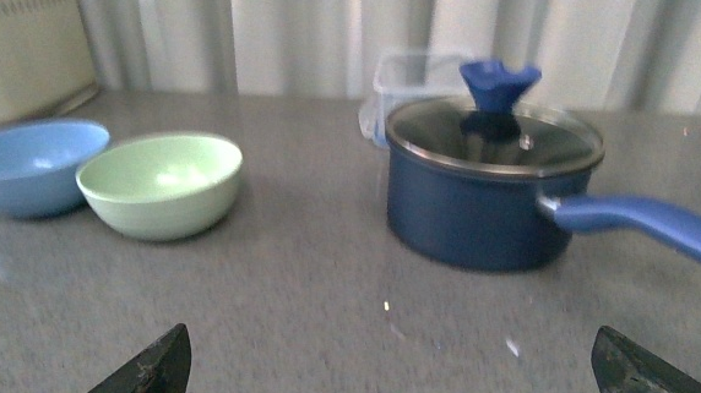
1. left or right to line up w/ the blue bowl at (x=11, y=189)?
left
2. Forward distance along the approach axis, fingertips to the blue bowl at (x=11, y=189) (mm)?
282 millimeters
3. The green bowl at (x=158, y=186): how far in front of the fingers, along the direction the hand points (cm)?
35.0 centimeters
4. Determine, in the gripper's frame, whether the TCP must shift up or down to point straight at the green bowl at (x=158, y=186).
down
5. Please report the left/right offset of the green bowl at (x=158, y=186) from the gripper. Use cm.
left 18.7 centimeters
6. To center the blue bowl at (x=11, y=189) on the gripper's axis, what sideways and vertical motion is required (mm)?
left 280 millimeters / down 101 millimeters
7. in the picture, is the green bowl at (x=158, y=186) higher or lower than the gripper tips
higher
